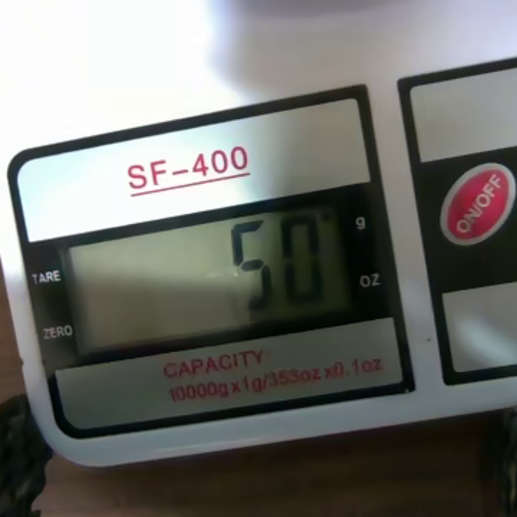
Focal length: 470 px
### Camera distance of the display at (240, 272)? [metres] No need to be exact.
0.09 m.

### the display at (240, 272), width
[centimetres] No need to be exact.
2 cm.

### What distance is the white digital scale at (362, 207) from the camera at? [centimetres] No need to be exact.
9 cm.

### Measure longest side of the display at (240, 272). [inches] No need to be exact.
2 in.

